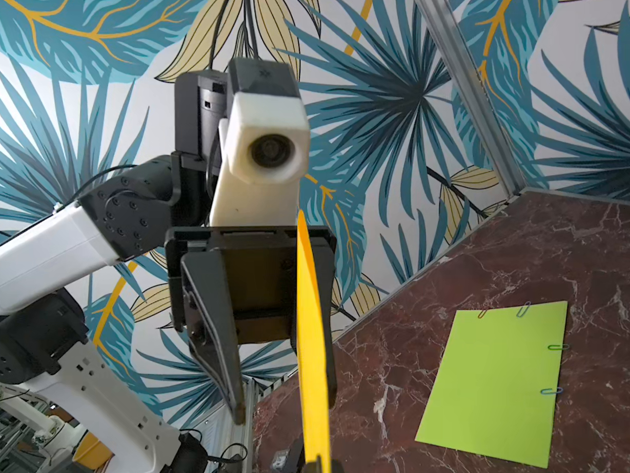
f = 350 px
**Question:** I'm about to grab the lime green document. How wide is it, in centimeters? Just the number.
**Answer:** 14.5

